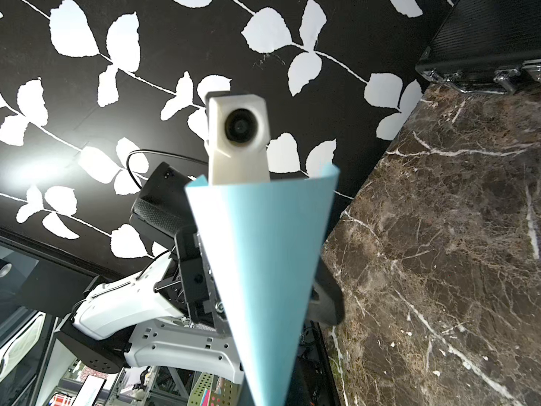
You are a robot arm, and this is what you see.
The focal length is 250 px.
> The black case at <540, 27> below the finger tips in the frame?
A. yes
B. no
B. no
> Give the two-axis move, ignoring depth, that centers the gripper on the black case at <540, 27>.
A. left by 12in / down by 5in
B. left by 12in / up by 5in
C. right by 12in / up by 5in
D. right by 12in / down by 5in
C. right by 12in / up by 5in
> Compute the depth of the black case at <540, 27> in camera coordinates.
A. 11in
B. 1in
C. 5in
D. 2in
A. 11in
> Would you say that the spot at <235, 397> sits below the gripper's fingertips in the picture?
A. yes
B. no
A. yes
